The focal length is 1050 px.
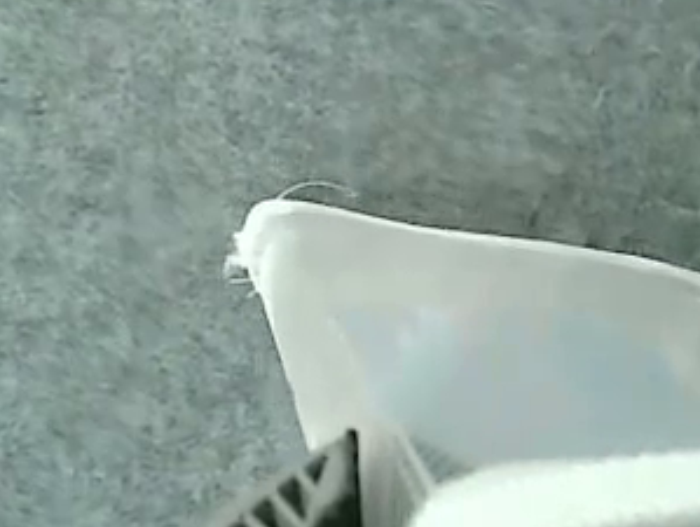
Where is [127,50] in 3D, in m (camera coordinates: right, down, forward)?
(-0.061, -0.059, 0.312)

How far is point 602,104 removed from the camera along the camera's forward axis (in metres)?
0.30

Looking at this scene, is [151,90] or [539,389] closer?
[539,389]

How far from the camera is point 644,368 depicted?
0.25 m

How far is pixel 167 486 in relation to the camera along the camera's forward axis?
0.29 meters

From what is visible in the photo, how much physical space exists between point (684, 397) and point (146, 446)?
0.14 metres

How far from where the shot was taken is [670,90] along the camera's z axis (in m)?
0.30

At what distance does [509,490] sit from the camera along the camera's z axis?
0.347ft

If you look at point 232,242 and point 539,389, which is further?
point 232,242

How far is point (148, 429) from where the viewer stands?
295 mm

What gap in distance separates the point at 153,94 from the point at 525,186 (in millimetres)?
107

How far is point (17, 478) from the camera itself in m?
0.29

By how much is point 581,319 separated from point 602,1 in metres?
0.10

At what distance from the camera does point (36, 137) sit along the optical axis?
0.31 m

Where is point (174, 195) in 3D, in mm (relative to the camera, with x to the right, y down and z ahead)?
(-48, -18, 305)

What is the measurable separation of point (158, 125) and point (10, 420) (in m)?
0.09

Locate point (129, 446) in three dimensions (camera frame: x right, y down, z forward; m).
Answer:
(-0.060, 0.050, 0.295)

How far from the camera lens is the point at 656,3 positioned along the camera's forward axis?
308 mm

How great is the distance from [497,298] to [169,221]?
99 millimetres
